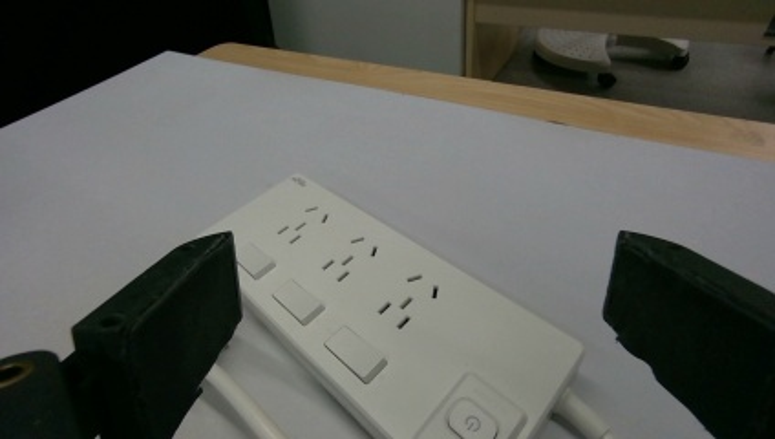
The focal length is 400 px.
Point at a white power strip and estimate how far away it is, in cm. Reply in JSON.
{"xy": [443, 364], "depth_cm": 17.2}
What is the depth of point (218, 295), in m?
0.083
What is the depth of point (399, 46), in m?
1.475
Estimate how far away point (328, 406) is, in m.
0.189
